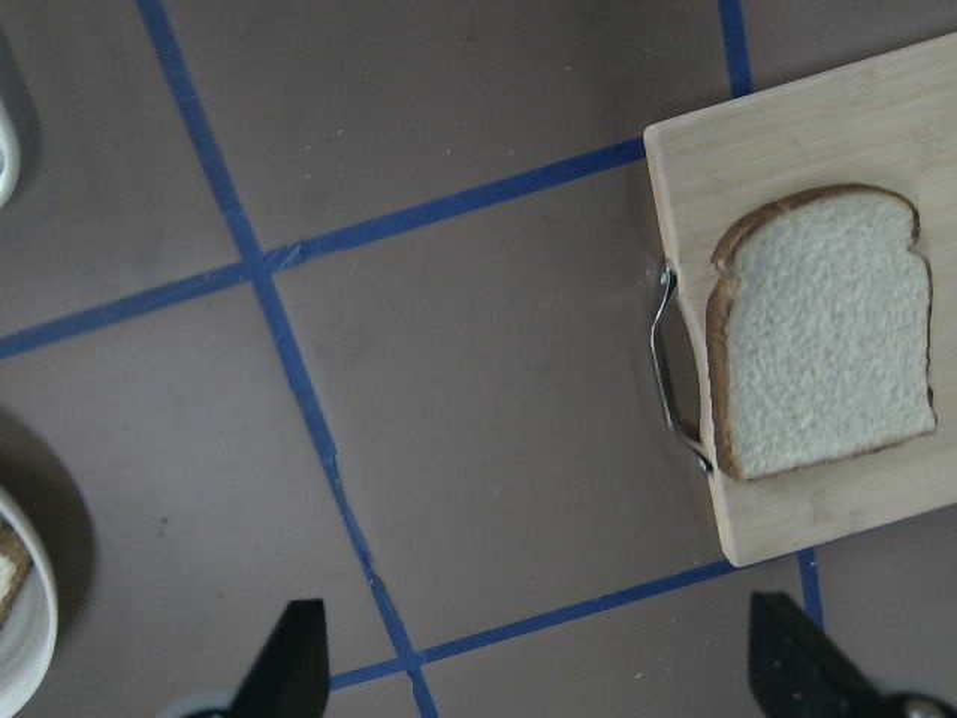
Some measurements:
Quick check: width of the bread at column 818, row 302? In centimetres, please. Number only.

10.7

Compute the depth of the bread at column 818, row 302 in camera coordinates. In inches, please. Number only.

12.8

